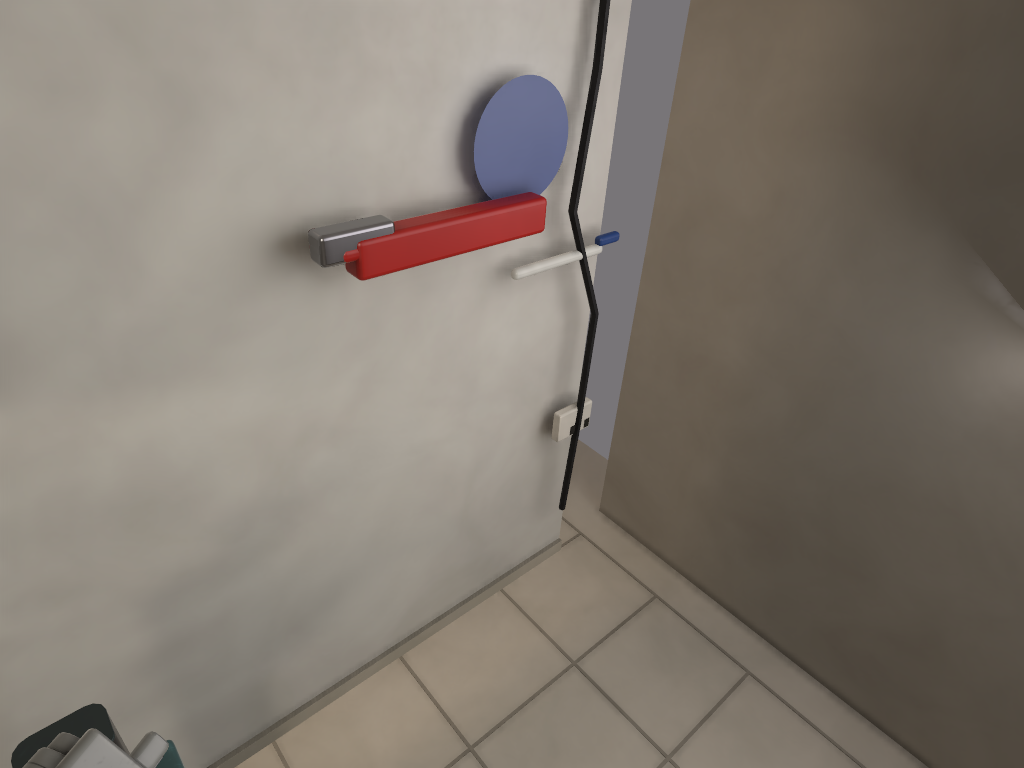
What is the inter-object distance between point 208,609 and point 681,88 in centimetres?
199.4

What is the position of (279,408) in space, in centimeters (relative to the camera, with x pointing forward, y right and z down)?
(127.7, -46.3, 4.9)

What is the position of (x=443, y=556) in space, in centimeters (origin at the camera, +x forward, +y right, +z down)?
(189.8, -20.3, 51.0)

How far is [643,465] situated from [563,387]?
1039 mm

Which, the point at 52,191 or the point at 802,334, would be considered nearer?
the point at 52,191

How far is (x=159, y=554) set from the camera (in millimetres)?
1248

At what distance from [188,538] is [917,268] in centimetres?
188.7

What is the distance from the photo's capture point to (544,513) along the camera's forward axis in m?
2.181

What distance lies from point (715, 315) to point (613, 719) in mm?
1480

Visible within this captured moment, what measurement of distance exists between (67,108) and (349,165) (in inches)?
16.51

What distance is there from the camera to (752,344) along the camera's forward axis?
7.148 feet

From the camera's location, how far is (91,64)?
838 mm

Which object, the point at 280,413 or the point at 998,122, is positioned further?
the point at 998,122

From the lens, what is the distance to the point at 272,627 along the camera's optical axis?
1.553m

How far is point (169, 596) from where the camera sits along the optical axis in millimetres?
1310

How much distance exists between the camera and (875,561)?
2.099 m

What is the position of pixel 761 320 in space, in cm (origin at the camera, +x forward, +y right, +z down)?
(212.2, 82.6, -21.0)

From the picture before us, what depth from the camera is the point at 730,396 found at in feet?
7.611

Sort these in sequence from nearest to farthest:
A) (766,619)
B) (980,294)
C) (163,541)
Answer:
(163,541) → (980,294) → (766,619)

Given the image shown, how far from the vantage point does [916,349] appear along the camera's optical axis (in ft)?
5.859

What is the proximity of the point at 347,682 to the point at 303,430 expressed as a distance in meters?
0.911

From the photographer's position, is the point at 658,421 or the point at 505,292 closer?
the point at 505,292

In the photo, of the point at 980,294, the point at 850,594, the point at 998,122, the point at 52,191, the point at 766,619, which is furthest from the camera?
the point at 766,619
